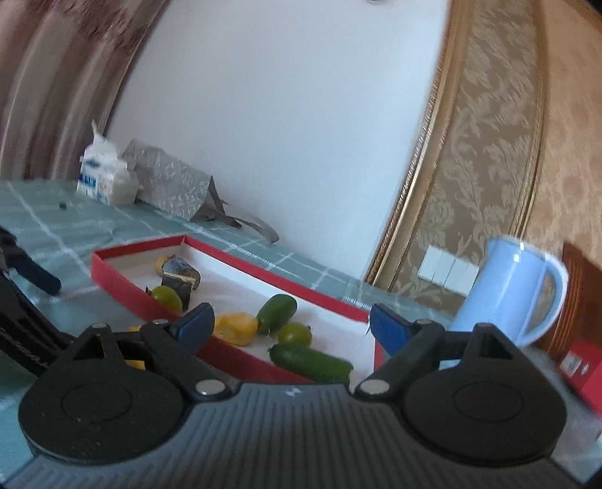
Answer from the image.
[INFO] the surface at [319, 249] range from camera: 85.2 cm
[INFO] the surface at [127, 80] range from camera: 99.9 cm
[INFO] the surface at [93, 255] range from camera: 24.3 cm
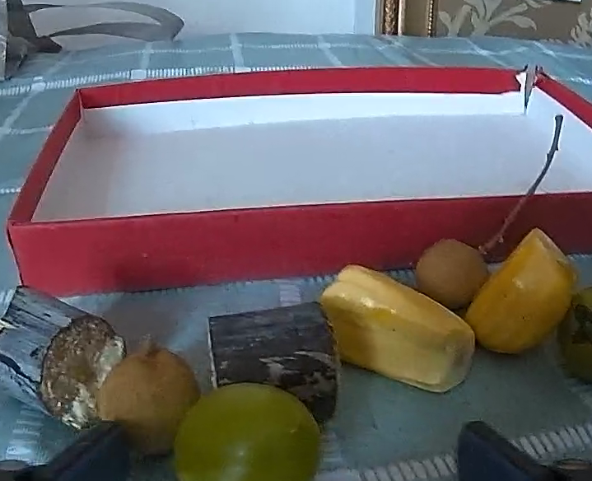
[INFO] the surface at [275, 321] range from camera: 17.0 cm
[INFO] the surface at [476, 379] range from camera: 19.5 cm
[INFO] the surface at [183, 104] range from camera: 38.2 cm
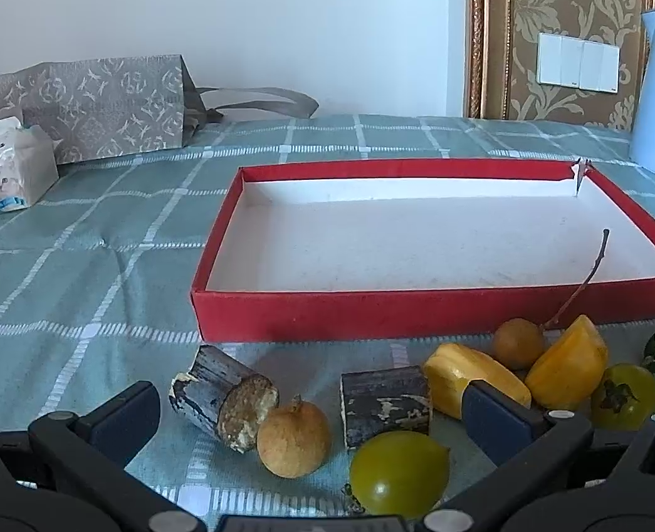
[INFO] the surface at [171, 230] range from camera: 36.5 cm
[INFO] the surface at [544, 154] range from camera: 52.5 cm
[INFO] the surface at [400, 56] range from camera: 76.7 cm
